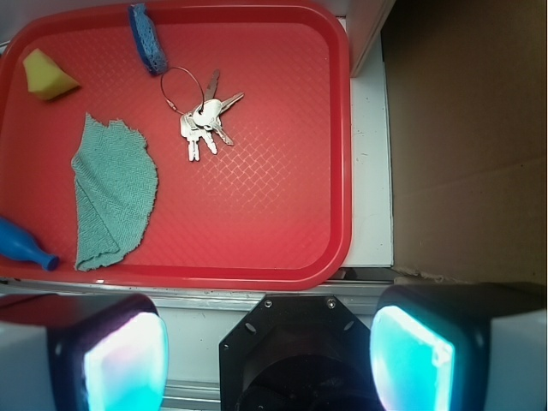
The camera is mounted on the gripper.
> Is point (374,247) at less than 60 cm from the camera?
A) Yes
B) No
A
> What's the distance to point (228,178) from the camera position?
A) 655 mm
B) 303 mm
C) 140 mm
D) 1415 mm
B
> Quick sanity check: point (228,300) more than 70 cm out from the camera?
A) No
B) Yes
A
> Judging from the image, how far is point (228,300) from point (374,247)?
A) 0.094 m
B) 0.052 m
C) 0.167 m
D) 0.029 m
C
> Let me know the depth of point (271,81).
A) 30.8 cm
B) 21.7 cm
A
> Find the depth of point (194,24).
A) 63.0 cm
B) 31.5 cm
B
